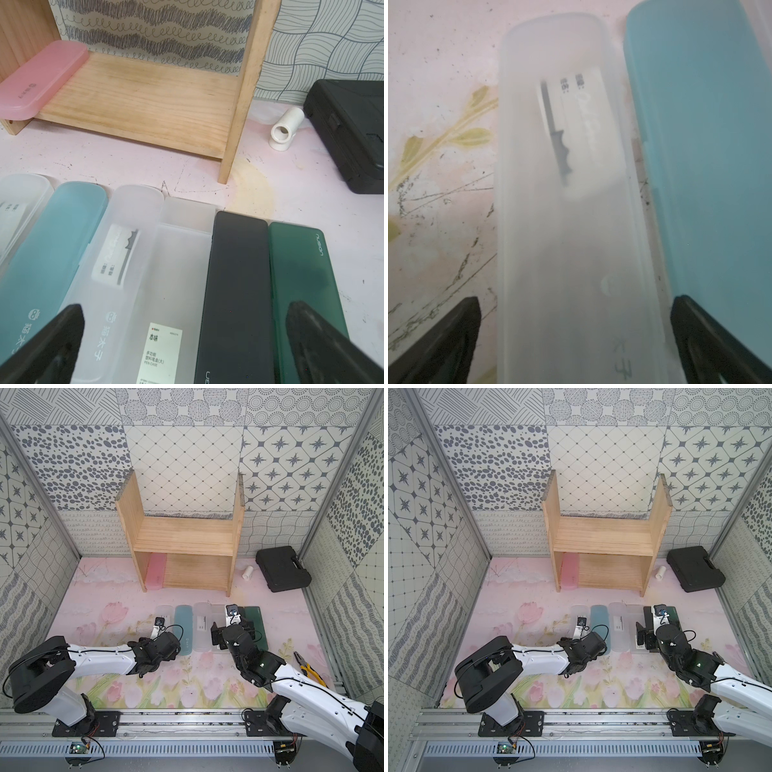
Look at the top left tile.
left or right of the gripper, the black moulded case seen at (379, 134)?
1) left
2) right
2
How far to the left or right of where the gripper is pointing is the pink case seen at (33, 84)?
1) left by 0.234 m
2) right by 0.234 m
1
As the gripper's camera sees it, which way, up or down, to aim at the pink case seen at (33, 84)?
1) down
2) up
2
